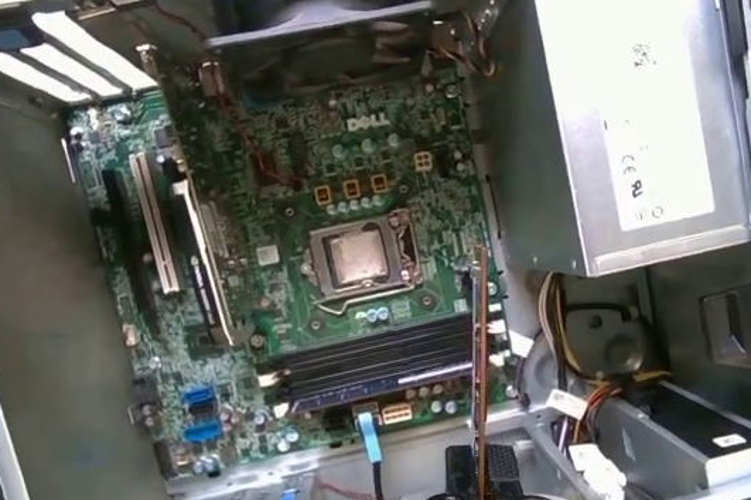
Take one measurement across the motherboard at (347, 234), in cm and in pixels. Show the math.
Actual span: about 24.6 cm
Opposite edges: (111, 288), (484, 204)
Apparent span = sqrt((484 - 111)^2 + (288 - 204)^2) = 382 px
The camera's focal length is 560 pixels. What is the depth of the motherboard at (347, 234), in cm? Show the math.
Distance from the camera = focal length * actual span / apparent span = 560 * 24.6 / 382 = 36.1 cm
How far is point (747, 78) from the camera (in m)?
0.227
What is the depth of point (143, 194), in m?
0.337
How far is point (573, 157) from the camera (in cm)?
23.1
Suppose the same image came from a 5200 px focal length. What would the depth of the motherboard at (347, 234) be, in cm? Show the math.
Distance from the camera = focal length * actual span / apparent span = 5200 * 24.6 / 382 = 334.9 cm
